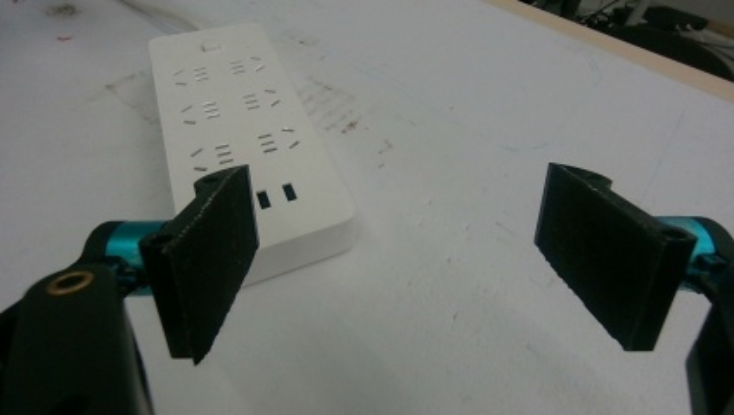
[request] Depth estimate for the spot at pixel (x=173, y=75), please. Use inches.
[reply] 10.2 in
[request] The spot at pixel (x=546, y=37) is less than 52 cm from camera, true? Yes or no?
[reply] Yes
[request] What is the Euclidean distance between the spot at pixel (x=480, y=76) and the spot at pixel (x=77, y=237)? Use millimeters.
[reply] 319 mm
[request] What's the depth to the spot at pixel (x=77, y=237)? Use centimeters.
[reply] 21.1 cm
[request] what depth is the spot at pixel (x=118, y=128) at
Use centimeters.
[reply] 26.5 cm
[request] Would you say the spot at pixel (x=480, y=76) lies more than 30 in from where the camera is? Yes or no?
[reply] No
